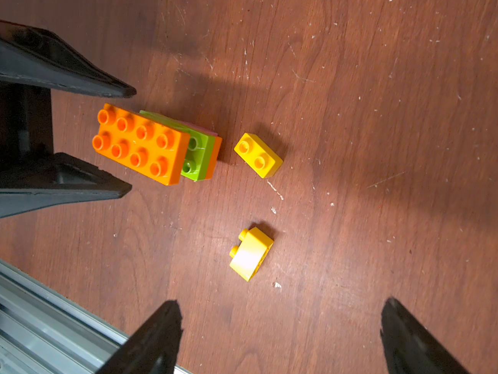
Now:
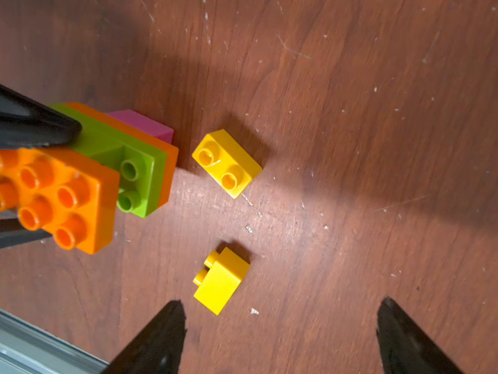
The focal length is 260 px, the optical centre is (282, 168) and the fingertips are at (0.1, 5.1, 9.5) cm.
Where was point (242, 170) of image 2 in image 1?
[268, 156]
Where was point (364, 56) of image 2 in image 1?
[350, 77]
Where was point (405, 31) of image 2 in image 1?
[375, 59]
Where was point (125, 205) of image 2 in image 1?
[186, 169]
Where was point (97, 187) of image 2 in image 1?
[178, 137]
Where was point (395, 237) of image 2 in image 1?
[386, 207]
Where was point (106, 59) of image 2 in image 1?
[179, 95]
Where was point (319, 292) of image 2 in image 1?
[330, 262]
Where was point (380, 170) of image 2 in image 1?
[369, 154]
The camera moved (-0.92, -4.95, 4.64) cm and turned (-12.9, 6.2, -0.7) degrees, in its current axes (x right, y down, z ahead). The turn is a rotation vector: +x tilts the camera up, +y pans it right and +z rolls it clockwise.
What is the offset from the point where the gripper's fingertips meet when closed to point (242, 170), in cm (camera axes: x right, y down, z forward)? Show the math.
Match in image 1: (268, 156)
Lens distortion: small
Without the rotation = (268, 156) rotated by (12.9, -6.2, 0.7) degrees = (239, 95)
Shift in y = 95 - 170 = -75 px
Pixels from centre = 95 - 168 = -73 px
Depth = (focal length * move down - pixels from centre * move ahead) / shift = (260 * (-4.95) - (-73) * 4.64) / (-75) = (-1287 - (-338.72)) / (-75) = -948.28 / (-75) = 12.6 cm
Right of the camera = (x - centre x) * depth / focal length = (242 - 282) * 12.6 / 260 = -1.9 cm
Down from the camera = (y - centre y) * depth / focal length = (170 - 168) * 12.6 / 260 = 0.1 cm
From the fingertips = (right, down, depth) - fingertips = (-1.9, 0.1, 12.6) - (0.1, 5.1, 9.5) = (-2.0, -5.0, 3.1) cm
Between the fingers? no
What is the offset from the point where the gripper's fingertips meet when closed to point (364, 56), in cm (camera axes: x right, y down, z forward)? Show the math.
Match in image 1: (350, 77)
Lens distortion: small
Without the rotation = (350, 77) rotated by (12.9, -6.2, 0.7) degrees = (328, 8)
Shift in y = 8 - 56 = -48 px
Pixels from centre = 8 - 168 = -160 px
Depth = (focal length * move down - pixels from centre * move ahead) / shift = (260 * (-4.95) - (-160) * 4.64) / (-48) = (-1287 - (-742.4)) / (-48) = -544.6 / (-48) = 11.3 cm
Right of the camera: about 3.6 cm
Down from the camera: about -4.6 cm
From the fingertips = (right, down, depth) - fingertips = (3.6, -4.6, 11.3) - (0.1, 5.1, 9.5) = (3.5, -9.7, 1.8) cm
Between the fingers? no
